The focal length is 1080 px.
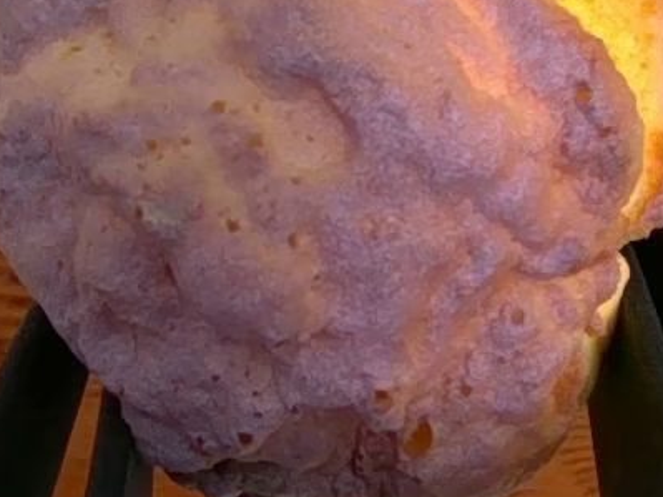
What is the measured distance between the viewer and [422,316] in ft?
0.30

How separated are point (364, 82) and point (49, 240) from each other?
3.1cm

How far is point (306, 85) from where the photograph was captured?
0.278 ft

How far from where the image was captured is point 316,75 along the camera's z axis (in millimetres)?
84

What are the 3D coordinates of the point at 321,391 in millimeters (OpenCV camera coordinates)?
(-1, 12, 91)

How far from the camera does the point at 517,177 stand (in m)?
0.09

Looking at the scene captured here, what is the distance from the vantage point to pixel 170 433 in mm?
97

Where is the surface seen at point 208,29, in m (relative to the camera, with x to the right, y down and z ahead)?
(-0.010, -0.018, 0.087)

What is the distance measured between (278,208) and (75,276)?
0.065 ft

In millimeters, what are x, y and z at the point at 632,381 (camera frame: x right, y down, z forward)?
(28, 13, 104)

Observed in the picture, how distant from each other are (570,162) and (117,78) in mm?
39

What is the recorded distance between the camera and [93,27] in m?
0.09

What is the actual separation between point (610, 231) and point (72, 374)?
5.3 centimetres

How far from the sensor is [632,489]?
102 mm

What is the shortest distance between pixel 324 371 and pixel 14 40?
0.04 m

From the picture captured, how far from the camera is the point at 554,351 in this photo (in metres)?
0.10

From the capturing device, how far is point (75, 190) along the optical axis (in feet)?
0.30

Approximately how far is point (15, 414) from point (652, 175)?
6.3 cm
